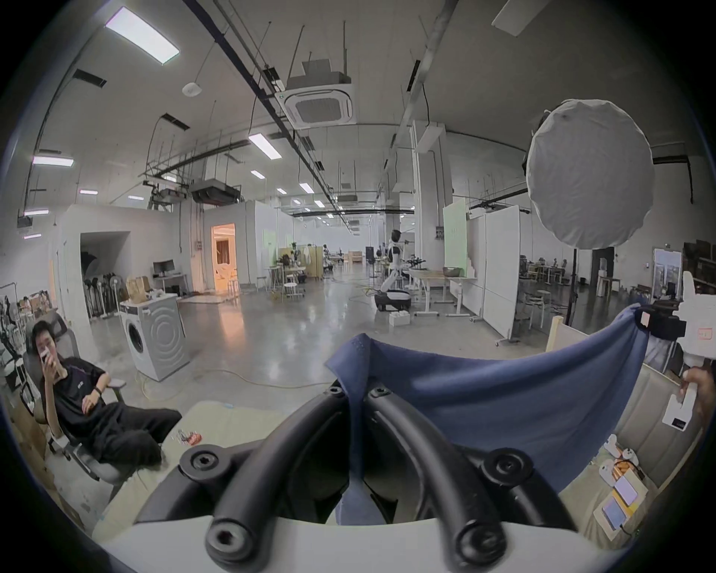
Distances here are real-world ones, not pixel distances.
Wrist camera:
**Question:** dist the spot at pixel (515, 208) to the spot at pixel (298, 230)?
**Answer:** Best guess: 6.38 meters.

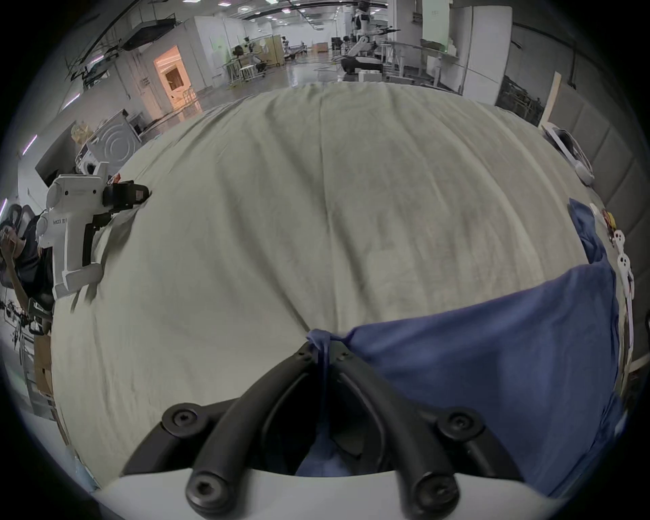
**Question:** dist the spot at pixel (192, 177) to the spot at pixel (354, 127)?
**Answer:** Best guess: 0.24 meters.

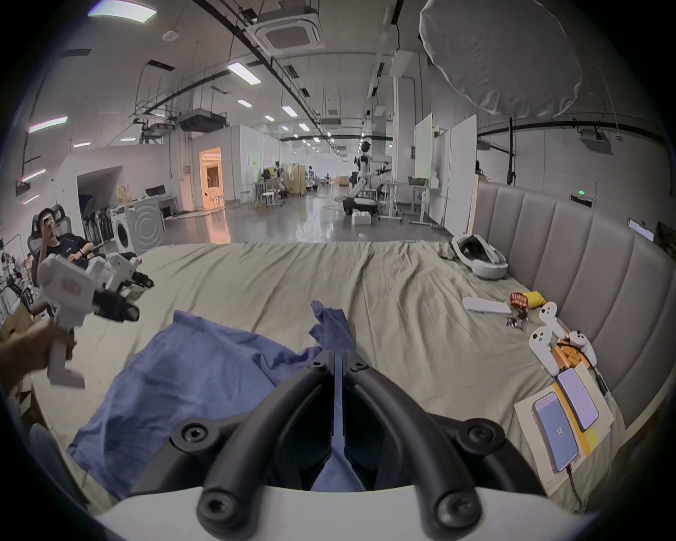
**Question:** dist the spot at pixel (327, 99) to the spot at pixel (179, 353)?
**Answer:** Best guess: 8.01 meters.

